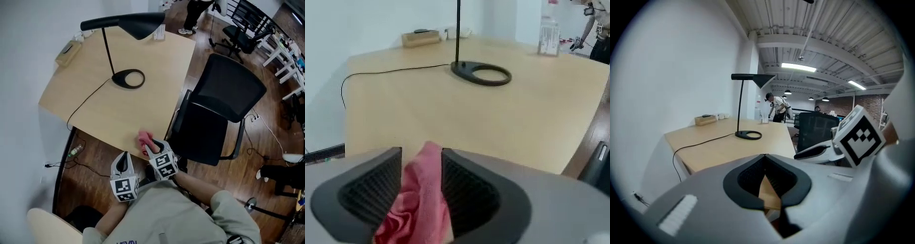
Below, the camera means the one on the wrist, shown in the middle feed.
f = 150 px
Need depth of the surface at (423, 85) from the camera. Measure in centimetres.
Around 42.6 centimetres.
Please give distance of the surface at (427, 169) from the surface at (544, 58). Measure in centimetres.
Around 69.7 centimetres.
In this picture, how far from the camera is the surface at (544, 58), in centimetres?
Around 62.3 centimetres.
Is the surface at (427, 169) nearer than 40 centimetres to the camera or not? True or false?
True.
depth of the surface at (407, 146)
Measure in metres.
Around 0.255 metres.
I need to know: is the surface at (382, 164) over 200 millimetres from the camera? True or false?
False.
